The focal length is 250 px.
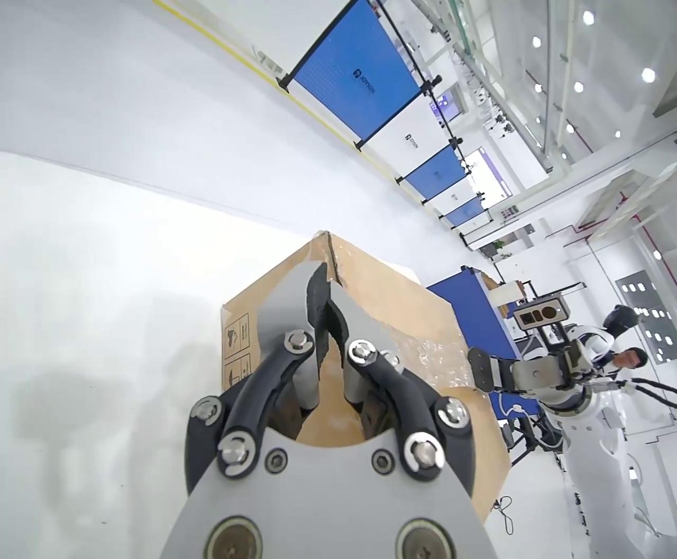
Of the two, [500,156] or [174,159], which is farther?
[500,156]

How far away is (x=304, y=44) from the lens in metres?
2.302

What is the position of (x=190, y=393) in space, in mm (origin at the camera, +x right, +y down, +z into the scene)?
(-122, 95, 219)

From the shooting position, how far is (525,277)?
20.021 feet

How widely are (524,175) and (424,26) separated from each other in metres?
3.579

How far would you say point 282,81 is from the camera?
2.545m

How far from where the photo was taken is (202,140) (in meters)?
1.358

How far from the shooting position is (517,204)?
17.581ft

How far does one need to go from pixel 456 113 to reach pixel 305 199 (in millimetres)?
5632

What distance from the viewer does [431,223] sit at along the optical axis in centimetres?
492.2

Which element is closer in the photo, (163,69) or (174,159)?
(174,159)

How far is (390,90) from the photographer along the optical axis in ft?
9.907

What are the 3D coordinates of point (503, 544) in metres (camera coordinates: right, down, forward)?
(1.436, 2.120, 1.837)

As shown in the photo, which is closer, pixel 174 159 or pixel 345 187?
pixel 174 159

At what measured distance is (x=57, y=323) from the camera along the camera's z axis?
0.170m

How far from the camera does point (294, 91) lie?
271.6 cm

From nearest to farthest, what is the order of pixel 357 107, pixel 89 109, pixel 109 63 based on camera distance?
pixel 89 109
pixel 109 63
pixel 357 107

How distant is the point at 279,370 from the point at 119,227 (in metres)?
0.247

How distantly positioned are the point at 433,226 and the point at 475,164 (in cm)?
198.9

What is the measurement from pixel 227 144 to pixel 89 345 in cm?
166.1

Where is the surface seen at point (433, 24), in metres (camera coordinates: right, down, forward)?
(1.848, -4.610, 4.109)

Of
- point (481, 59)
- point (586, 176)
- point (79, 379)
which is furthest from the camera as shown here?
point (481, 59)

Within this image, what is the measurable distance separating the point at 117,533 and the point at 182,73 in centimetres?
211.7
